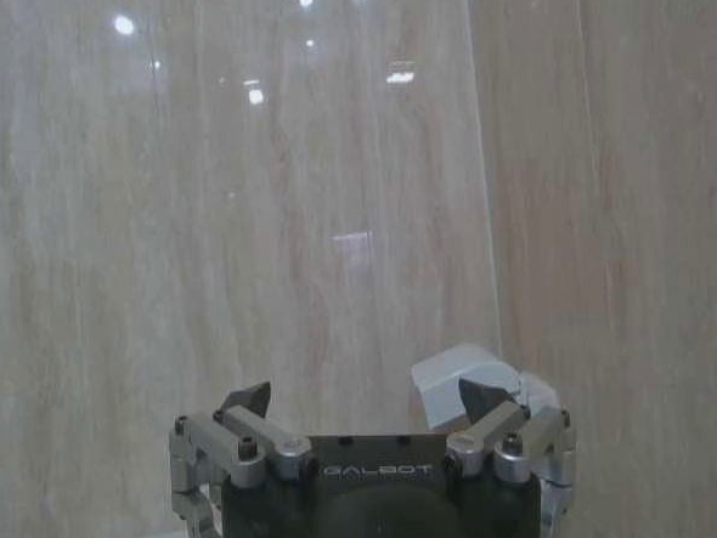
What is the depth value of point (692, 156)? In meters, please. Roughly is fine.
0.26 meters.
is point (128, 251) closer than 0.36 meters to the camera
No.
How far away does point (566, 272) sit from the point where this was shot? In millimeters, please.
408 millimeters.
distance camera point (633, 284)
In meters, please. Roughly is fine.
0.32 meters.
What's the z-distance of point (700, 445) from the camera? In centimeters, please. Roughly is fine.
27 centimeters.
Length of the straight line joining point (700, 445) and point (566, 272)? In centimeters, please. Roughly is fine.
17 centimeters.
